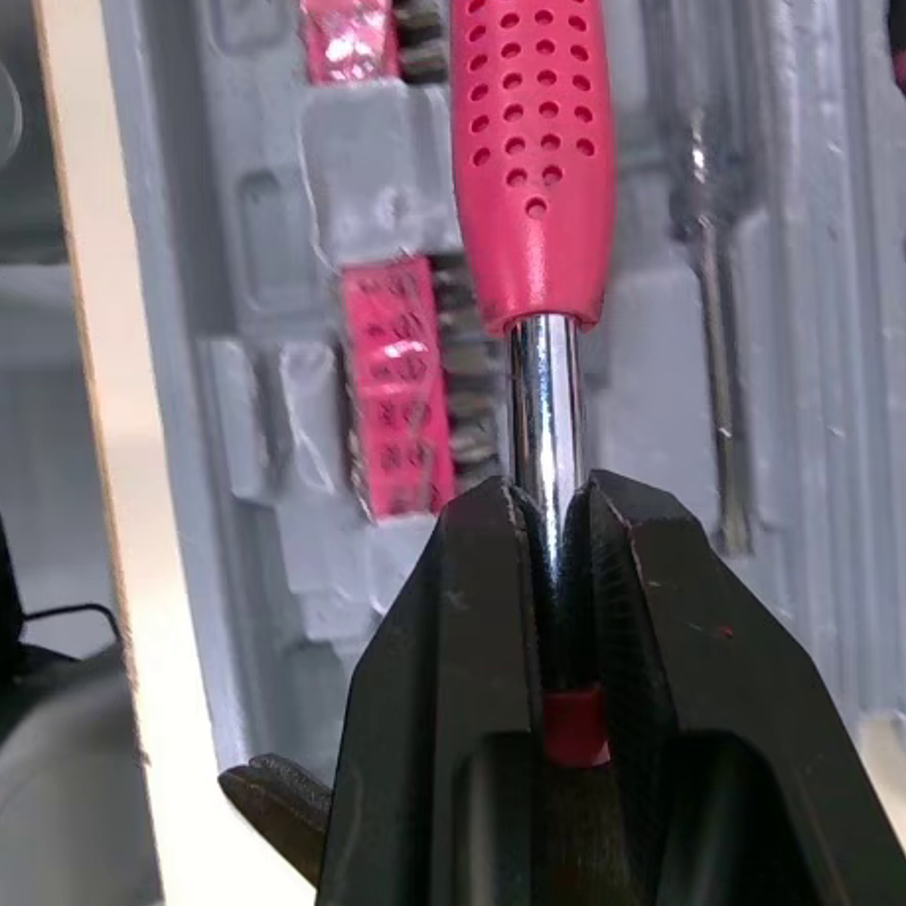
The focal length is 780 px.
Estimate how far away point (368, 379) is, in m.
0.141
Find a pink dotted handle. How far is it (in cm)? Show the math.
Pixel: (533, 154)
Endpoints: (455, 149), (612, 140)
Size in pixels = sqrt((612 - 455)^2 + (149 - 140)^2) = 157 px
Real size: about 2.2 cm
Depth = focal length * real size / size in pixels = 780 * 2.2 / 157 = 10.9 cm
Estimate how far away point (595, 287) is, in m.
0.104
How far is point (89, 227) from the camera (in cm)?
15.7
